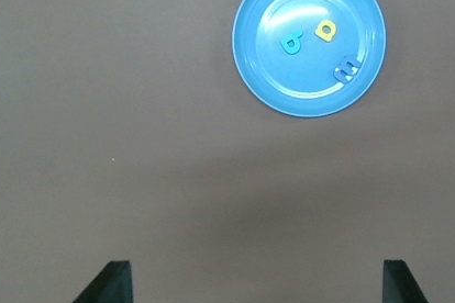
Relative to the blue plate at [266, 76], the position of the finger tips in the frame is lower.
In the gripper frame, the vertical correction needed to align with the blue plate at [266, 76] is 2.8 in up.
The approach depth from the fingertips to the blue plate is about 16.1 in.
